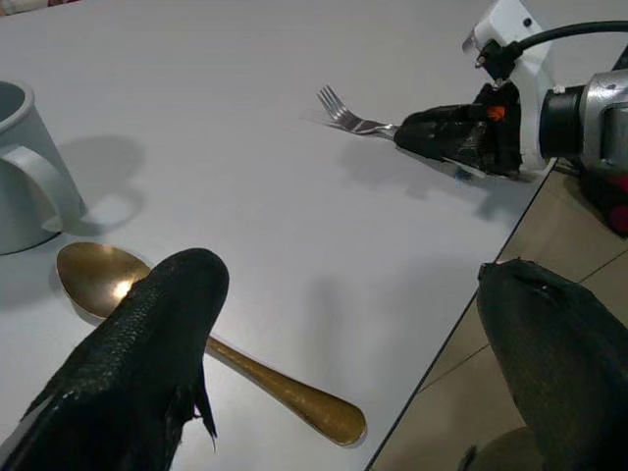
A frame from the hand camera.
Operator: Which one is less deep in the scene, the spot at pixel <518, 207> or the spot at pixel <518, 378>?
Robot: The spot at pixel <518, 378> is nearer.
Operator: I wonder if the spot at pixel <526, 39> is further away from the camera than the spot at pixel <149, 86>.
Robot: nope
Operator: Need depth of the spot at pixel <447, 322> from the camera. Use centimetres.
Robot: The depth is 23.0 centimeters.
